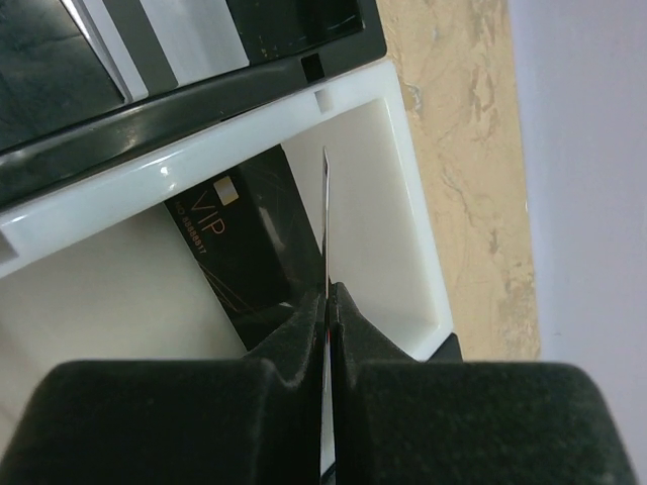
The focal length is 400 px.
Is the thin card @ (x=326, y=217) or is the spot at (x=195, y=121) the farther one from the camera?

The thin card @ (x=326, y=217).

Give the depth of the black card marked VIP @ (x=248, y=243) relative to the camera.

About 17.8 cm.

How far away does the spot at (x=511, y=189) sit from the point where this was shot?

About 36.4 cm.

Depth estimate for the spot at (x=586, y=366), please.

About 45.6 cm.

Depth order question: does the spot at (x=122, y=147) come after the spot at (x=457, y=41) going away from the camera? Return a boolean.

False

